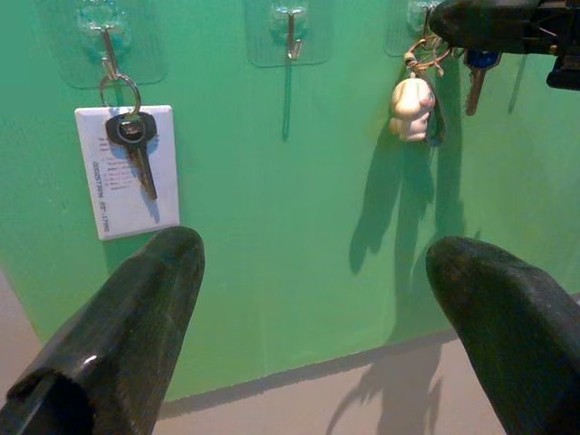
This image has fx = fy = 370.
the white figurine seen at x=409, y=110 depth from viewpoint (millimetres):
235
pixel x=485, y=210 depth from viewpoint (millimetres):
346
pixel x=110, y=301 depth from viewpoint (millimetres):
64
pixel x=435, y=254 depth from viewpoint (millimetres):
99
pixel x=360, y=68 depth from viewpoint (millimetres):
245
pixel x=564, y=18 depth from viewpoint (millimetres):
165
